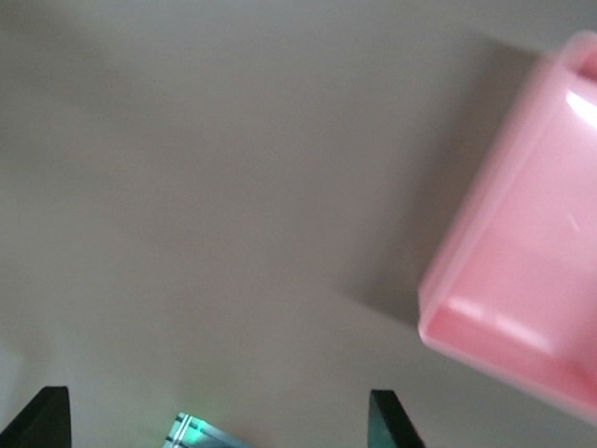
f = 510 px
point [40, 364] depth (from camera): 72.0 cm.
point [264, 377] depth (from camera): 68.1 cm.
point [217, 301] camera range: 66.1 cm.
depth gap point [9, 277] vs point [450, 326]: 10.4 cm.
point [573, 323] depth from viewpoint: 61.6 cm.
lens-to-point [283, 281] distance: 64.3 cm.
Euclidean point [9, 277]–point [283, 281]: 39.1 cm.
